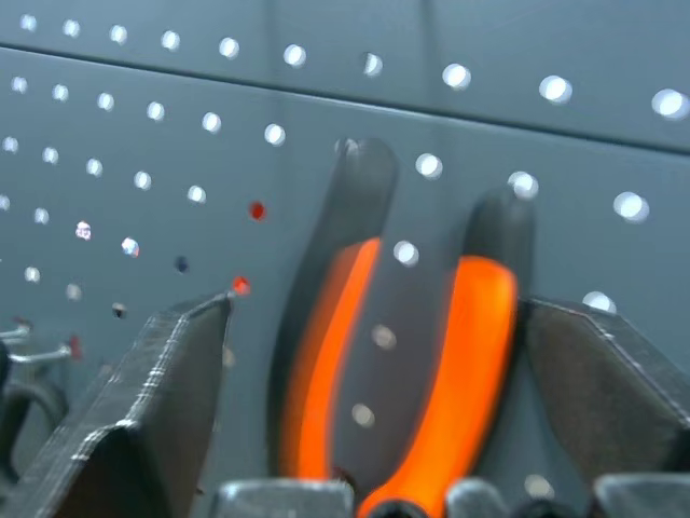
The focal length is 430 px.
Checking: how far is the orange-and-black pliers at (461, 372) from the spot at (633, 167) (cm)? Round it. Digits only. 7
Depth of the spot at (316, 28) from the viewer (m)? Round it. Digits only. 0.13
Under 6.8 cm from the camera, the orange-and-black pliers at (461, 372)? Nope
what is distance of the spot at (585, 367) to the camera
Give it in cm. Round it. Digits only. 8
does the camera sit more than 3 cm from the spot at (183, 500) Yep
